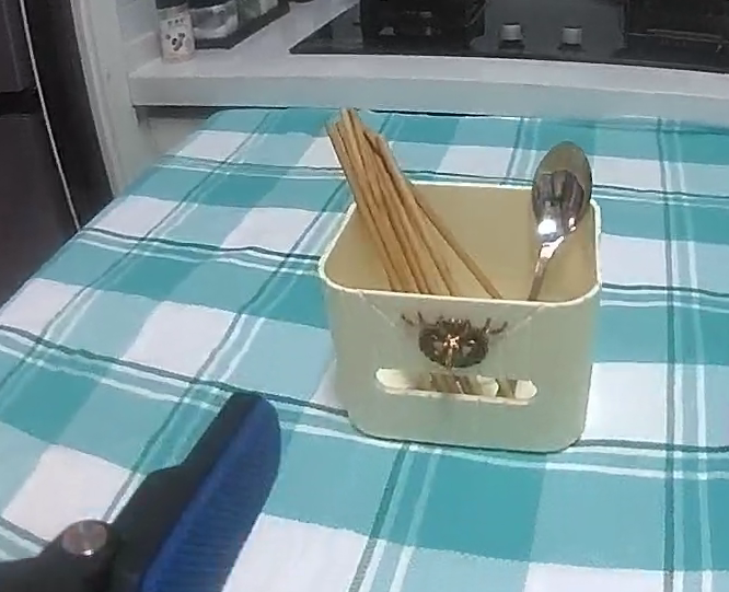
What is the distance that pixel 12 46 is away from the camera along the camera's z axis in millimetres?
822

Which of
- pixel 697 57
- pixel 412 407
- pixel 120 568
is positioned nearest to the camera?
pixel 120 568

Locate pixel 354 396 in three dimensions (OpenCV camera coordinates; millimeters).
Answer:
(-7, 56, 374)

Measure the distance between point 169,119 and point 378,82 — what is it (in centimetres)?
31.4

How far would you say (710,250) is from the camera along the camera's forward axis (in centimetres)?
48.3

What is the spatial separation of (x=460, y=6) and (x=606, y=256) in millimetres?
523

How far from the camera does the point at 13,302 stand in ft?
1.742

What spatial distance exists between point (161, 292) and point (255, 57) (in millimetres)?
453

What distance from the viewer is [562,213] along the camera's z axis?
0.363 metres

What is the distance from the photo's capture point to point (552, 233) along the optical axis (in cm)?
37.0

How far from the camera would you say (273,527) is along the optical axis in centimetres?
34.3

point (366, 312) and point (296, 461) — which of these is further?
point (296, 461)

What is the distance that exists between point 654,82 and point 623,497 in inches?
20.43

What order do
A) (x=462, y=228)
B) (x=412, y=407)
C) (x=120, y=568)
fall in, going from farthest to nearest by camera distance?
(x=462, y=228) → (x=412, y=407) → (x=120, y=568)

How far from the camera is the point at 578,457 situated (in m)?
0.354

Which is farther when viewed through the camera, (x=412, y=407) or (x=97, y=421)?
(x=97, y=421)

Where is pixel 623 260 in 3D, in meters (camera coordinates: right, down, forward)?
(0.198, -0.025, 0.490)

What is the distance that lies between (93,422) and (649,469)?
0.342 metres

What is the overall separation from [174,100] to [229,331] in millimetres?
484

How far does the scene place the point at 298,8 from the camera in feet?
3.493

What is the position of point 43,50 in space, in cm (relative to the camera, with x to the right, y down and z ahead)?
(-45.0, -30.7, 79.4)

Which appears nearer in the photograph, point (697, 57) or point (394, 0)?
point (697, 57)

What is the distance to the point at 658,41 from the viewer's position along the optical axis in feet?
2.512
